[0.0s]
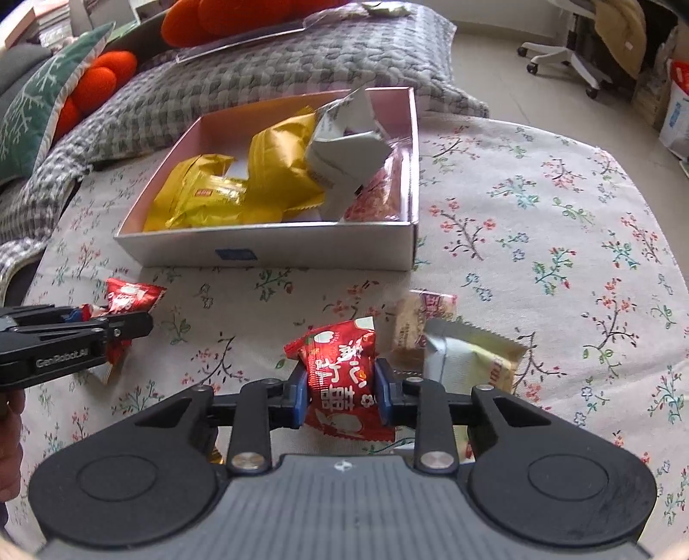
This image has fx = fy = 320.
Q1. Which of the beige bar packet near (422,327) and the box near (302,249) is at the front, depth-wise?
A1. The beige bar packet.

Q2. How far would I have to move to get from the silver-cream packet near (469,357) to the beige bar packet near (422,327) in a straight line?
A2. 33 mm.

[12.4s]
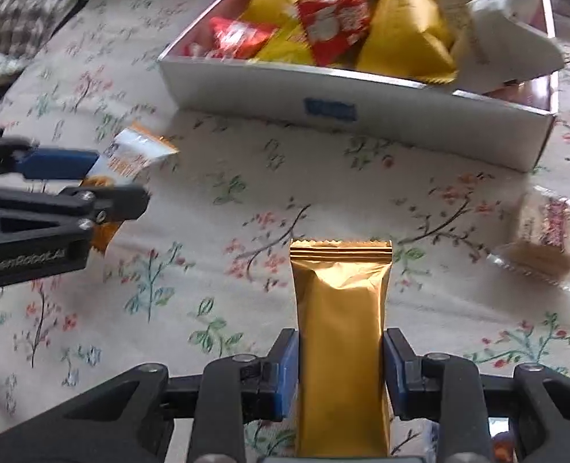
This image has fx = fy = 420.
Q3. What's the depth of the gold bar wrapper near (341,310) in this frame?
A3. 137 mm.

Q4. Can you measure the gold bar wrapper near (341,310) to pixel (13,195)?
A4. 130 mm.

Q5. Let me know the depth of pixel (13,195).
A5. 141 mm.

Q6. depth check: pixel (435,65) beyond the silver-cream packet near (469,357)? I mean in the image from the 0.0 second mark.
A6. Yes.

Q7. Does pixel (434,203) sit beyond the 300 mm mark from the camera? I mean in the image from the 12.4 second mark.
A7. No.

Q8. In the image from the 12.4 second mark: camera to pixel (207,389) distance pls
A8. 82 mm.

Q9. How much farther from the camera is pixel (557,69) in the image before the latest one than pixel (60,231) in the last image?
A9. 959 mm.

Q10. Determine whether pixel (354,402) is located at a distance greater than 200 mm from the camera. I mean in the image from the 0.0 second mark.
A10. No.

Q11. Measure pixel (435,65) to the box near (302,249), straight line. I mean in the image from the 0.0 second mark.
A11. 311 mm.

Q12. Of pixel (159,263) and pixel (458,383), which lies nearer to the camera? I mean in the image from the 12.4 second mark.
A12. Pixel (458,383).

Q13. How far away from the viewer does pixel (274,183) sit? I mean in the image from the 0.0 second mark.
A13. 201 mm.

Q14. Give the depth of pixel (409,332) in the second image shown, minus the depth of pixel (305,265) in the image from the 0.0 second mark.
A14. -41 mm.

